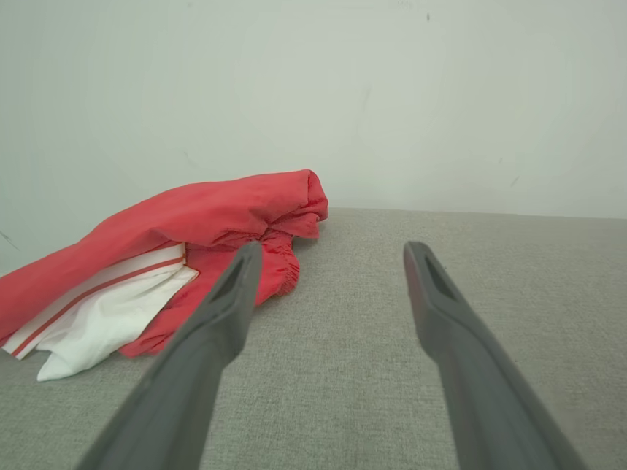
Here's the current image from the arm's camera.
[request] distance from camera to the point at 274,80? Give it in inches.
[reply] approx. 23 in
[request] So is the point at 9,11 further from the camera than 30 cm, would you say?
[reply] yep
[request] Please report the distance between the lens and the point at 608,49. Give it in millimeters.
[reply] approx. 502 mm
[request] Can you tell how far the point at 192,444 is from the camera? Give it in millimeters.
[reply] approx. 65 mm
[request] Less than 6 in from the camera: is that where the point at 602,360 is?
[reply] nope
